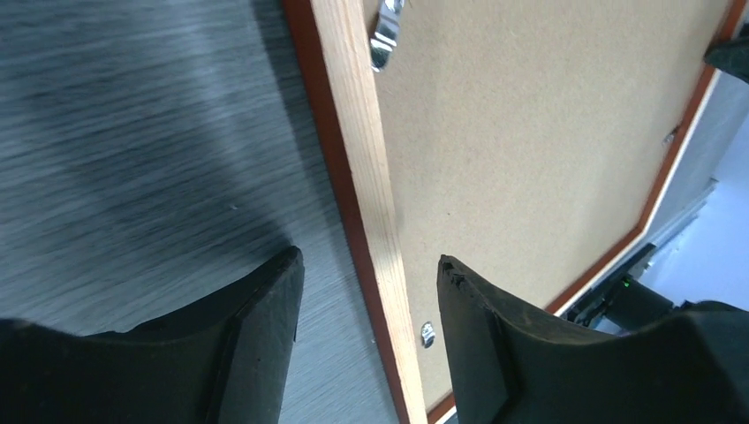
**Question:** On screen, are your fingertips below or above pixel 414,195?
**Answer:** below

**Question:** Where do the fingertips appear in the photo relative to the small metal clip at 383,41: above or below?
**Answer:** below

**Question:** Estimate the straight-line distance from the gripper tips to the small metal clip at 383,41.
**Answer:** 78 millimetres

